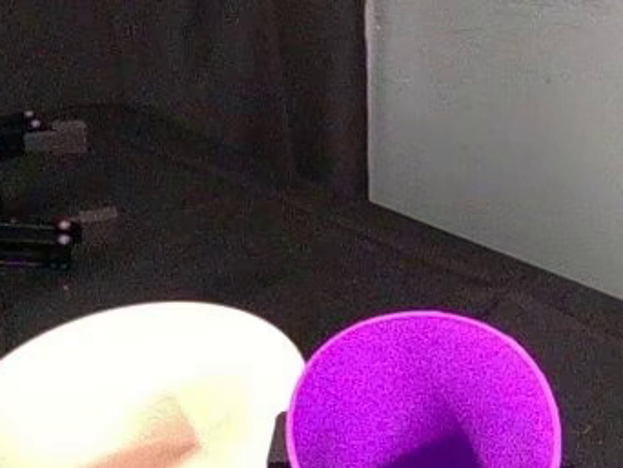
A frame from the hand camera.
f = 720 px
| range to the spot at (254, 22) (centimeters) | 89.5 |
| the spot at (387, 292) to the spot at (428, 162) dist (centimeters) | 47.8 |
| sensor-to-spot at (428, 162) distance (centimeters) | 93.3 |
